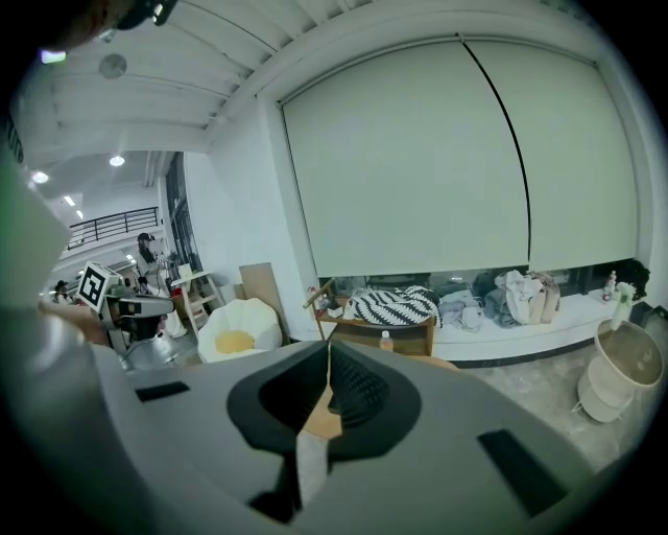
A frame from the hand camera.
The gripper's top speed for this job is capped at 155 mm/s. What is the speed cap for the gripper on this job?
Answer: The gripper's speed is capped at 155 mm/s.
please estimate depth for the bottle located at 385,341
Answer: 68.1 cm
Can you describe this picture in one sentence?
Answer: A fisheye view over a gripper shows a bright white room with large covered windows, piles of fabric along a ledge, and some furniture on the floor.
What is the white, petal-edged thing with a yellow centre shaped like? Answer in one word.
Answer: Flower
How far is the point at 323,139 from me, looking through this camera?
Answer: 110.4 cm
